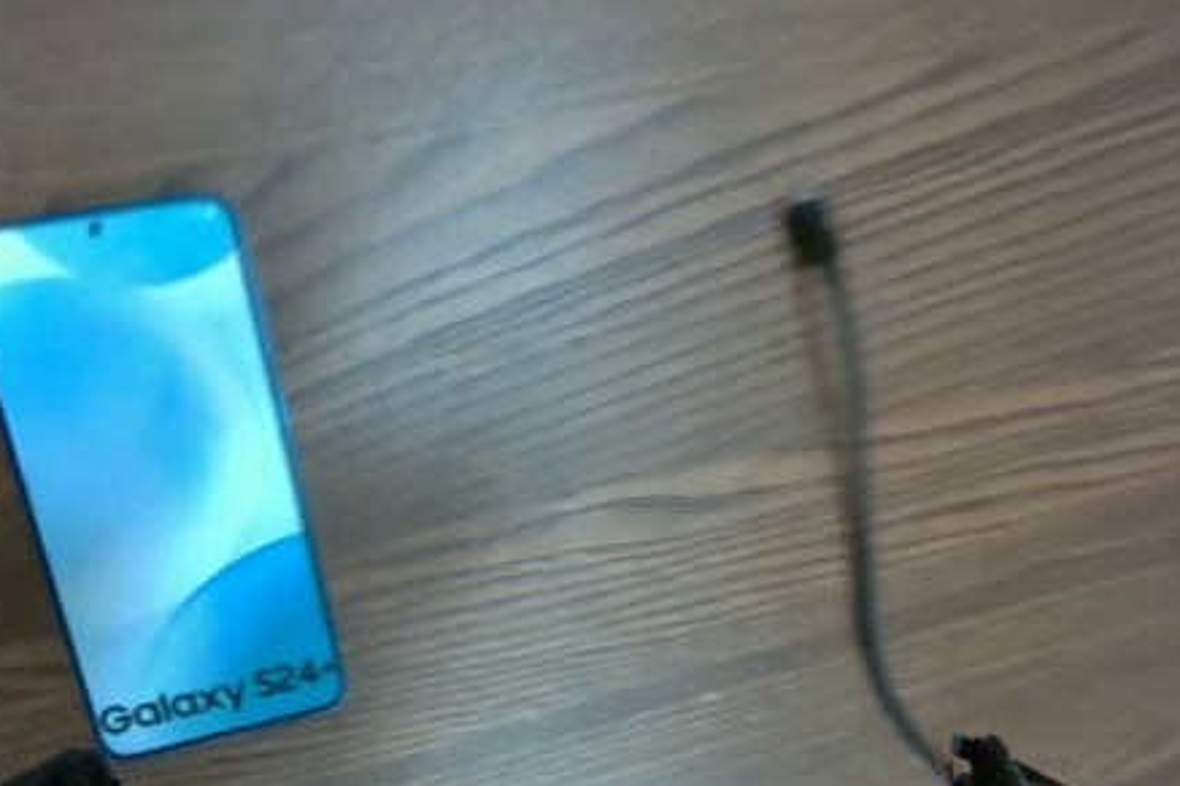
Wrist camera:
* **estimated width of the phone at (120, 317):** 0.08 m.
* **the phone at (120, 317) len:** 0.16 m.
